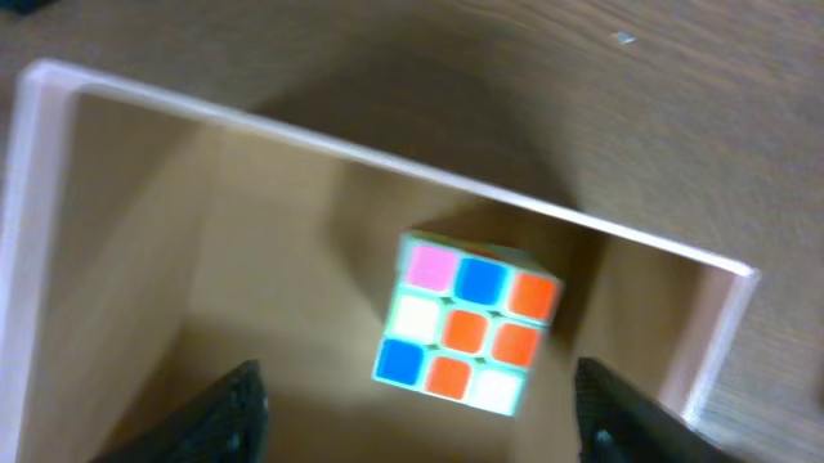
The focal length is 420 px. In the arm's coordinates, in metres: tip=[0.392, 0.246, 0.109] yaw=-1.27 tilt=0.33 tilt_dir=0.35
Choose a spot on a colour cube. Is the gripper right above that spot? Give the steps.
Colour cube: pixel (477, 295)
Spot straight below the gripper: (411, 306)
Gap right in the picture ≈ 0.025 m
Gap up in the picture ≈ 0.005 m
Picture right, in the arm's axes = (cos(yaw), sin(yaw)) = (cos(-1.27), sin(-1.27)) = (0.296, -0.955)
Picture up, in the arm's axes = (-sin(yaw), cos(yaw)) = (0.955, 0.296)
Move = gap right · picture right + gap up · picture up = 0.025 · (0.296, -0.955) + 0.005 · (0.955, 0.296) = (0.012, -0.022) m
Target = tip + move = (0.392, 0.246) + (0.012, -0.022) = (0.404, 0.224) m
Distance to move = √(0.012² + (-0.022)²) = 0.025 m
Lined up (within 0.02 m)? 0.025 ≥ 0.02, so no
